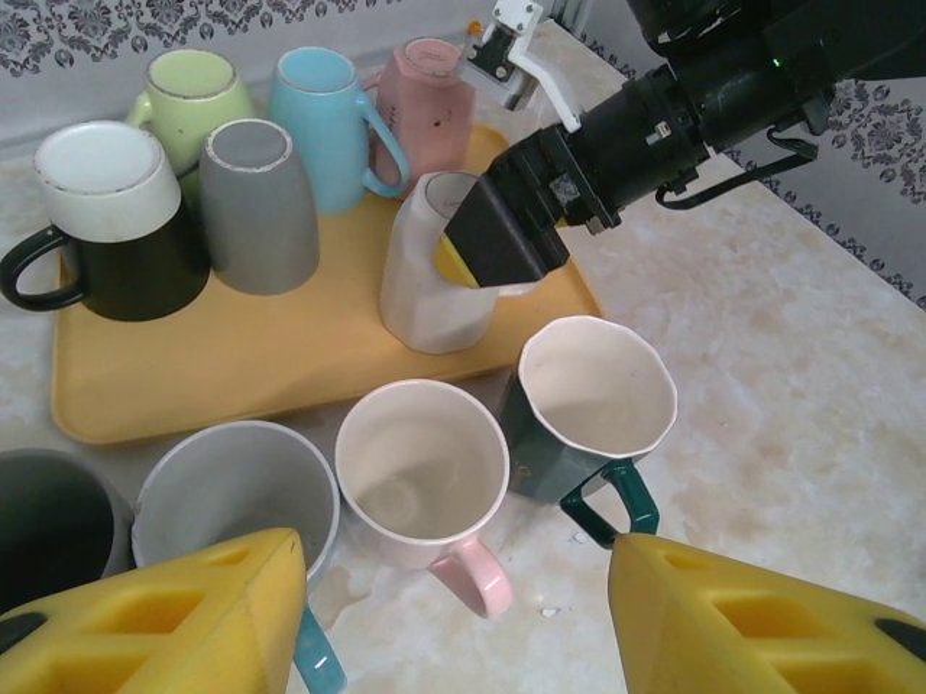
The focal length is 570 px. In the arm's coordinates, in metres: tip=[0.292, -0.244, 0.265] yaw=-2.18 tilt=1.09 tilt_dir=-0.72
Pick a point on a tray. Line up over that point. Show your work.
Tray: pixel (239, 354)
Where the gripper would land: (362, 692)
Offset right in the image: about -0.102 m
Offset up in the image: about 0.196 m
Image right, in the arm's axes = (cos(yaw), sin(yaw)) = (cos(-2.18), sin(-2.18)) = (-0.572, -0.820)
Image up, in the arm's axes = (-sin(yaw), cos(yaw)) = (0.820, -0.572)
Move = offset right * image right + offset up * image up = -0.102 * (-0.572, -0.820) + 0.196 * (0.820, -0.572) = (0.219, -0.028) m
Target = tip + move = (0.292, -0.244) + (0.219, -0.028) = (0.511, -0.272) m
Distance to move = sqrt(0.219^2 + (-0.028)^2) = 0.221 m
Lined up before the move (within 0.02 m)? 0.221 >= 0.02, so no
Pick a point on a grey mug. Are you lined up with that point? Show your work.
Grey mug: pixel (255, 191)
Where the gripper would land: (362, 692)
Offset right in the image: about -0.097 m
Offset up in the image: about 0.256 m
Image right, in the arm's axes = (cos(yaw), sin(yaw)) = (cos(-2.18), sin(-2.18)) = (-0.572, -0.820)
Image up, in the arm's axes = (-sin(yaw), cos(yaw)) = (0.820, -0.572)
Move = offset right * image right + offset up * image up = -0.097 * (-0.572, -0.820) + 0.256 * (0.820, -0.572) = (0.265, -0.067) m
Target = tip + move = (0.292, -0.244) + (0.265, -0.067) = (0.557, -0.311) m
Distance to move = sqrt(0.265^2 + (-0.067)^2) = 0.273 m
Lined up (within 0.02 m)? 0.273 >= 0.02, so no
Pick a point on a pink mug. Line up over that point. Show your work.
Pink mug: pixel (426, 104)
Where the gripper would land: (362, 692)
Offset right in the image: about 0.004 m
Offset up in the image: about 0.367 m
Image right, in the arm's axes = (cos(yaw), sin(yaw)) = (cos(-2.18), sin(-2.18)) = (-0.572, -0.820)
Image up, in the arm's axes = (-sin(yaw), cos(yaw)) = (0.820, -0.572)
Move = offset right * image right + offset up * image up = 0.004 * (-0.572, -0.820) + 0.367 * (0.820, -0.572) = (0.299, -0.213) m
Target = tip + move = (0.292, -0.244) + (0.299, -0.213) = (0.591, -0.457) m
Distance to move = sqrt(0.299^2 + (-0.213)^2) = 0.367 m
Lined up before the move (within 0.02 m)? 0.367 >= 0.02, so no
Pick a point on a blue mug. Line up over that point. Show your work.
Blue mug: pixel (320, 101)
Where the gripper would land: (362, 692)
Offset right in the image: about -0.069 m
Offset up in the image: about 0.341 m
Image right, in the arm's axes = (cos(yaw), sin(yaw)) = (cos(-2.18), sin(-2.18)) = (-0.572, -0.820)
Image up, in the arm's axes = (-sin(yaw), cos(yaw)) = (0.820, -0.572)
Move = offset right * image right + offset up * image up = -0.069 * (-0.572, -0.820) + 0.341 * (0.820, -0.572) = (0.319, -0.138) m
Target = tip + move = (0.292, -0.244) + (0.319, -0.138) = (0.611, -0.382) m
Distance to move = sqrt(0.319^2 + (-0.138)^2) = 0.348 m
Lined up before the move (within 0.02 m)? 0.348 >= 0.02, so no
